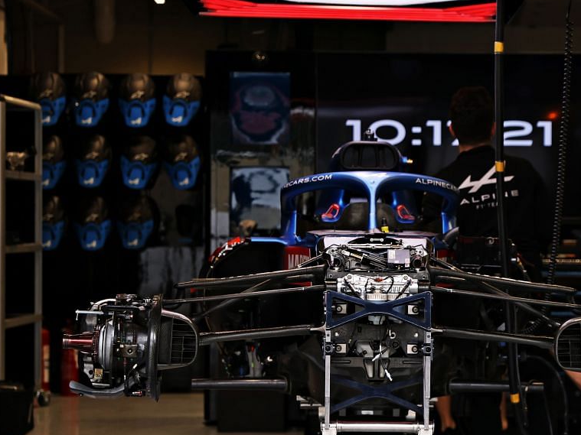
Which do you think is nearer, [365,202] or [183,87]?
[365,202]

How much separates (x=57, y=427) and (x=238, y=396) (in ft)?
3.81

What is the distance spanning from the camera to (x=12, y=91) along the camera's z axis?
38.4 feet

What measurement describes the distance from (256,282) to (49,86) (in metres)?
7.32

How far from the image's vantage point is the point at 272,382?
4.85 metres

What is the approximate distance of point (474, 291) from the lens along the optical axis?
4544 millimetres

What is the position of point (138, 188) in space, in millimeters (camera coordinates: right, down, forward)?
(-1213, -230, 11820)

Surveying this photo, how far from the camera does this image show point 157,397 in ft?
14.2

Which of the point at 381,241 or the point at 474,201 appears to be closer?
the point at 381,241

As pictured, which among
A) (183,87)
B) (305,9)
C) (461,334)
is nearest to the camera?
(461,334)

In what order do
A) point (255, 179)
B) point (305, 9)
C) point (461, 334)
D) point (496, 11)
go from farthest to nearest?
point (255, 179) > point (305, 9) > point (496, 11) > point (461, 334)

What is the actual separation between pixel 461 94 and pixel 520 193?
0.53 m

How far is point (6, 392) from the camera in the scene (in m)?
8.54

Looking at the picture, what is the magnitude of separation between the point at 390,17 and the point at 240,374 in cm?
206

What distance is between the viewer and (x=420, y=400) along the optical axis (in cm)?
431

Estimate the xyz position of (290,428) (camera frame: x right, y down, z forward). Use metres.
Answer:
(0.00, 1.31, 8.94)

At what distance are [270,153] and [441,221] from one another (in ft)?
12.1

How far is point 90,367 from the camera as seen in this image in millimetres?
4349

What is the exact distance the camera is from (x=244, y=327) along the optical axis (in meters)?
5.62

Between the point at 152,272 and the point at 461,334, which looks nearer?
the point at 461,334

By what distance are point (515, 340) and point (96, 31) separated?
1155 centimetres

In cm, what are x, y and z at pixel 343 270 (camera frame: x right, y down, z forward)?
(16, 16, 431)

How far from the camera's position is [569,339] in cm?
448
